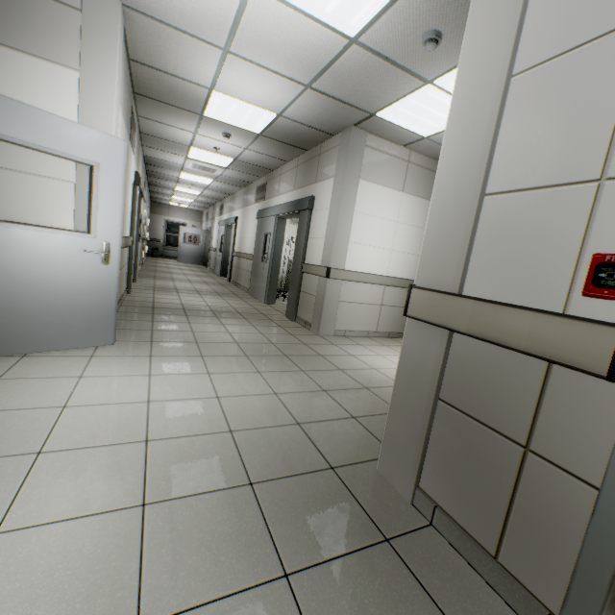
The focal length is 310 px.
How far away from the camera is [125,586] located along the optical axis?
3.48ft

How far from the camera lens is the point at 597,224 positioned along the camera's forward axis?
1047 mm

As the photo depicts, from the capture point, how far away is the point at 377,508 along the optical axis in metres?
1.58

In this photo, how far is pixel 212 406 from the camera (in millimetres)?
2340

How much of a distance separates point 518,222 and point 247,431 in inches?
76.0

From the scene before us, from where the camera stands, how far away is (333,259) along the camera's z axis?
4969 millimetres

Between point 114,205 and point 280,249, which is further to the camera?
point 280,249

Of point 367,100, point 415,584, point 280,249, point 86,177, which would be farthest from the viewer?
point 280,249

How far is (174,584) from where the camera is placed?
1.09 metres

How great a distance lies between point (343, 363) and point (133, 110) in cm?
502

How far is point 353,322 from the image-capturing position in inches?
213

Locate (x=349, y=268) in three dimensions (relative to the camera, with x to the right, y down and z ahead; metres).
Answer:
(0.70, -0.65, 5.16)

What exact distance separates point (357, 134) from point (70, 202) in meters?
3.89

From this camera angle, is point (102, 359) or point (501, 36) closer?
point (501, 36)

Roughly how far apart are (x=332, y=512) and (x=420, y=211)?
527cm

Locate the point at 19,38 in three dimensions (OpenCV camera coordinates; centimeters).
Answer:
(-249, -232, 266)

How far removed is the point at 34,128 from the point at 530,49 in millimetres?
3322

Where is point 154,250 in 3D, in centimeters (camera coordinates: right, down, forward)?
(-941, -351, 1888)

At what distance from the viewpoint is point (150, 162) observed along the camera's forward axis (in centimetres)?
890

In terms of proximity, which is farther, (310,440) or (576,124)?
(310,440)

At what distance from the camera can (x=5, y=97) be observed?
7.50 feet

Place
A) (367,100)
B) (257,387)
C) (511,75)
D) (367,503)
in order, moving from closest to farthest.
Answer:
(511,75) → (367,503) → (257,387) → (367,100)

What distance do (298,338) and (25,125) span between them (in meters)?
3.65
